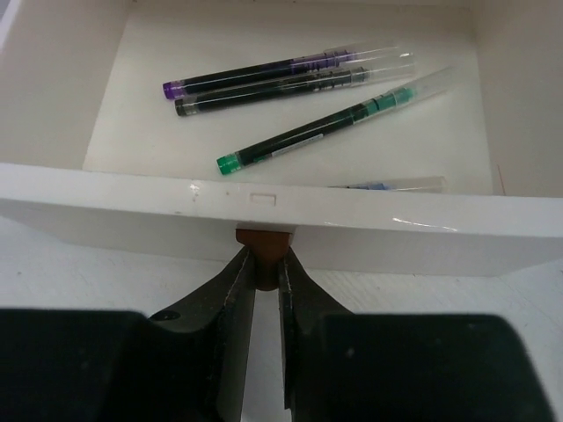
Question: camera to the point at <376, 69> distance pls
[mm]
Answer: 212 millimetres

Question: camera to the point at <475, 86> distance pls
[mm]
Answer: 207 millimetres

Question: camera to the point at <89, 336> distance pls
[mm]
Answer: 33 millimetres

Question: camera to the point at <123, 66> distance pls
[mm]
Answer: 220 millimetres

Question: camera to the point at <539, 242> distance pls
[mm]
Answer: 118 millimetres

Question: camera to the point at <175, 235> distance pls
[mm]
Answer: 145 millimetres

